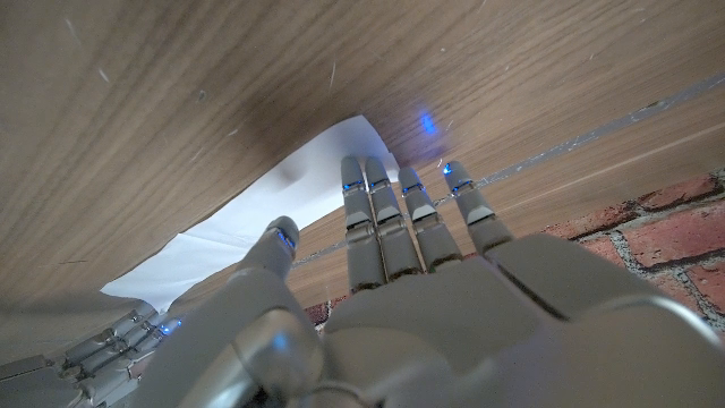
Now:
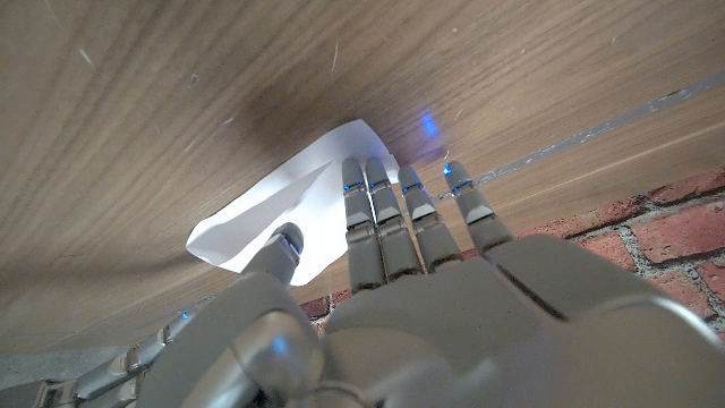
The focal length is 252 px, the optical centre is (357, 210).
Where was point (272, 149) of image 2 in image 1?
[273, 158]
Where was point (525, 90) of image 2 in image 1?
[511, 102]
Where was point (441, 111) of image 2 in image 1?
[433, 122]
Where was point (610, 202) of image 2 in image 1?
[601, 207]
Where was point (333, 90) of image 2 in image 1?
[331, 103]
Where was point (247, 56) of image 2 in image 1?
[251, 73]
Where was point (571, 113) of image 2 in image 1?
[557, 124]
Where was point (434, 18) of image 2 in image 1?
[424, 39]
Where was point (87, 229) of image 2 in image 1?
[94, 236]
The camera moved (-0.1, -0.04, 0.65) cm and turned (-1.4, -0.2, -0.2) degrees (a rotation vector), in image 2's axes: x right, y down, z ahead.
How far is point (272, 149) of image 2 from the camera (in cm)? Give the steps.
Same point in image 1: (273, 158)
Lens distortion: small
Without the rotation = (273, 158) rotated by (1.4, 0.2, 0.2) degrees = (274, 151)
Disparity in x = 274 - 272 = 2 px, too small to triangulate
Estimated depth ≈ 13.1 cm
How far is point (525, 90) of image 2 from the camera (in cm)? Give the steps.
Same point in image 1: (511, 102)
Lens distortion: small, but non-square pixels can throw off triangulation
Estimated depth ≈ 12.7 cm
